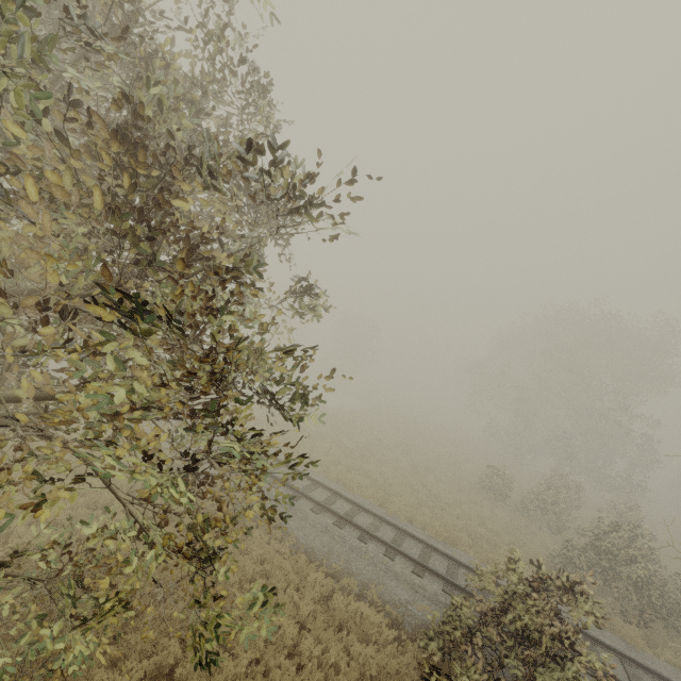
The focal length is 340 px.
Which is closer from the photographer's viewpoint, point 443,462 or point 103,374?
point 103,374

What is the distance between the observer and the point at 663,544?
85.5 ft

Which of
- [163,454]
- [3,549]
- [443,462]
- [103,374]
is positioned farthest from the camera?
[443,462]

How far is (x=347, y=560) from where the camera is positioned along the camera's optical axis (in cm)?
1075

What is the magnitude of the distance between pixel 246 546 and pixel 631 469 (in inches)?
1374

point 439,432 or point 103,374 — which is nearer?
point 103,374

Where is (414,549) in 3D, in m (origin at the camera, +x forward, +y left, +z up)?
(12.34, -2.68, -7.58)

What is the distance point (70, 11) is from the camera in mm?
2451

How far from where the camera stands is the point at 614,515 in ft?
69.9

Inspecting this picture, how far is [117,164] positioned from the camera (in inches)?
120

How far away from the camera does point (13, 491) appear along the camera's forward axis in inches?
106

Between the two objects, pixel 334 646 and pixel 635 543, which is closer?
pixel 334 646

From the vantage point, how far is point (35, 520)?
349 inches

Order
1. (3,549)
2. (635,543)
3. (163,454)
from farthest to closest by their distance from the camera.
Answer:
(635,543) → (3,549) → (163,454)

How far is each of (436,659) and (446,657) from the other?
1347mm

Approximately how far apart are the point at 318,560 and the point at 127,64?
1211cm

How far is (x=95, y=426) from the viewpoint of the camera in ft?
12.0

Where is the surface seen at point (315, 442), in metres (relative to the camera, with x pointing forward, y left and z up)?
(21.12, 1.55, -6.30)

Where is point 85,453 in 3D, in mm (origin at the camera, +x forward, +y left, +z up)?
(2303, 1723, -766)

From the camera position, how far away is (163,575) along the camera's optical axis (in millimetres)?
7875

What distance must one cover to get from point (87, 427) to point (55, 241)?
1662mm
